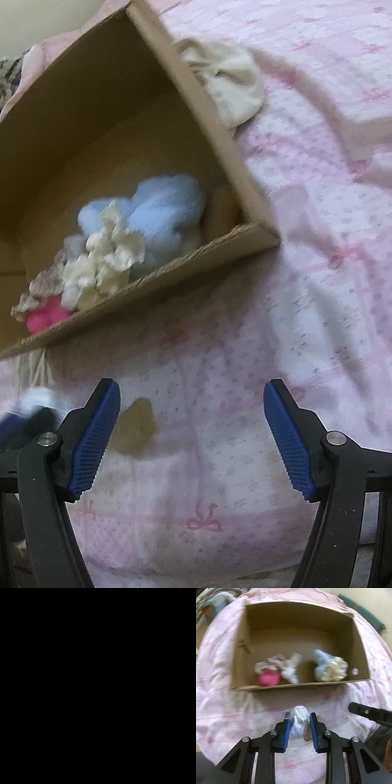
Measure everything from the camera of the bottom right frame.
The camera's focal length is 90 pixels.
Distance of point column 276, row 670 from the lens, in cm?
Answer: ~20.1 centimeters
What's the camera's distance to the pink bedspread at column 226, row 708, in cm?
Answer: ~17.2 centimeters
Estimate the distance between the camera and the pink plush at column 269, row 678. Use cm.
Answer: ~18.9 centimeters
